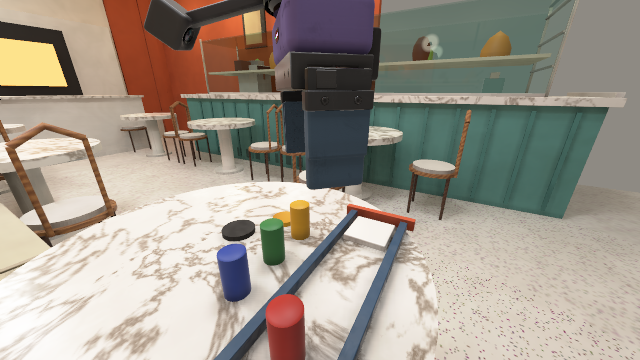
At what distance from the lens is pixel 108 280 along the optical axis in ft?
1.714

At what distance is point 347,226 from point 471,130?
2353 mm

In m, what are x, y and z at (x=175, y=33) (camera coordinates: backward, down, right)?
(-0.156, -0.098, -0.097)

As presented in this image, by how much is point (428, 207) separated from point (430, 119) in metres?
0.968

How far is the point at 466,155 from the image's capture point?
2502mm

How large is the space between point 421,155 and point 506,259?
133.5 centimetres

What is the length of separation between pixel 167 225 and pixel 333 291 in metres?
0.575

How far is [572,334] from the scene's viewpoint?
118.9 centimetres

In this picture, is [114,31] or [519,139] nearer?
[519,139]

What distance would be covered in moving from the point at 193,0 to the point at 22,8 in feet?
8.947

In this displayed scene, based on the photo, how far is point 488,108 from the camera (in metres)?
2.288

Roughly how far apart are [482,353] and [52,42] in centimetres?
719.5

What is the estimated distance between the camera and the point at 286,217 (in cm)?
75.7

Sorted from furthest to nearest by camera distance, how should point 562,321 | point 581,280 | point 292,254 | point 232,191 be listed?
point 581,280
point 562,321
point 232,191
point 292,254

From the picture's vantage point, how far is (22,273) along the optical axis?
0.542 metres

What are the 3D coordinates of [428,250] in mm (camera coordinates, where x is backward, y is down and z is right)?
(-1818, 552, 849)

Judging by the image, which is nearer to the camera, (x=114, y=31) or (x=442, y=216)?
(x=442, y=216)

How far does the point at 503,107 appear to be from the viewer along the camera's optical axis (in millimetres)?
2230

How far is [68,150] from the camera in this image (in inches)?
65.94

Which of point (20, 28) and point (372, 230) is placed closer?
point (372, 230)

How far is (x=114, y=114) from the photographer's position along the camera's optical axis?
4.505 metres

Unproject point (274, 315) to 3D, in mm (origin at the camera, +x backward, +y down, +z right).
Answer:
(-327, 191, -64)

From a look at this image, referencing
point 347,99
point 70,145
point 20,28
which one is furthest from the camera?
point 20,28
